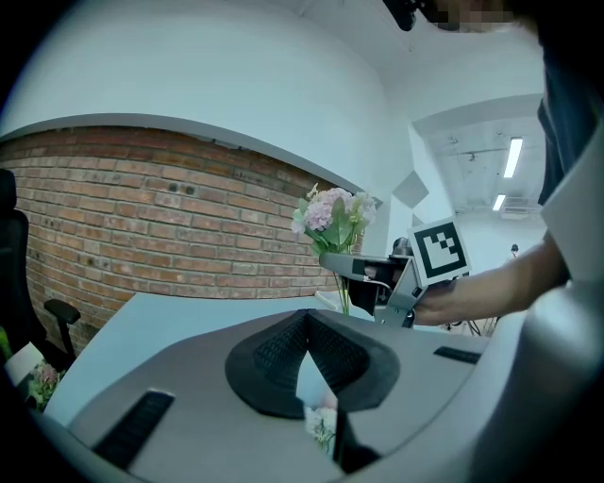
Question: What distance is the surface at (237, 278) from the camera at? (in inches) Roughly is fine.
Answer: 23 inches.

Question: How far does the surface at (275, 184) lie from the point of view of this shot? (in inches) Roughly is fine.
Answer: 26 inches.

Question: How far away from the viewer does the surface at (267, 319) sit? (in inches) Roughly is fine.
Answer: 4 inches.

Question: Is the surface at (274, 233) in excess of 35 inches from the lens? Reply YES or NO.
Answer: NO.

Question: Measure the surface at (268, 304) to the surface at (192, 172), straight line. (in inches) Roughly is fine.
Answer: 26 inches.

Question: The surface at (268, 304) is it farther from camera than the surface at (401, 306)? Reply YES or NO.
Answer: YES.

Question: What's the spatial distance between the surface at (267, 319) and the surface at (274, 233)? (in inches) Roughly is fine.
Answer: 23 inches.

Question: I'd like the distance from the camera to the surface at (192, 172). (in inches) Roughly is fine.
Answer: 18 inches.

